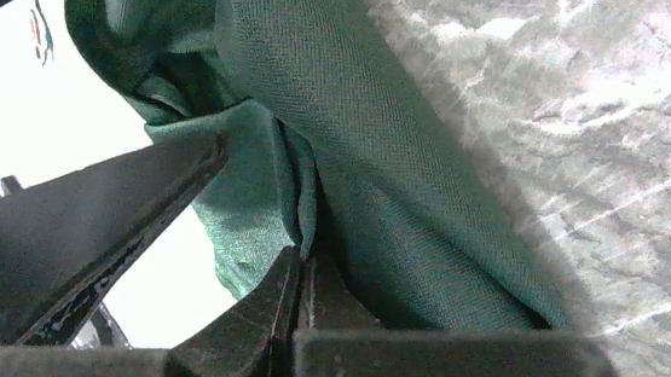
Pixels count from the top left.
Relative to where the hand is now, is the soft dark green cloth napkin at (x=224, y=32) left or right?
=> left
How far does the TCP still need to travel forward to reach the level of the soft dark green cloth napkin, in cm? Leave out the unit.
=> 2
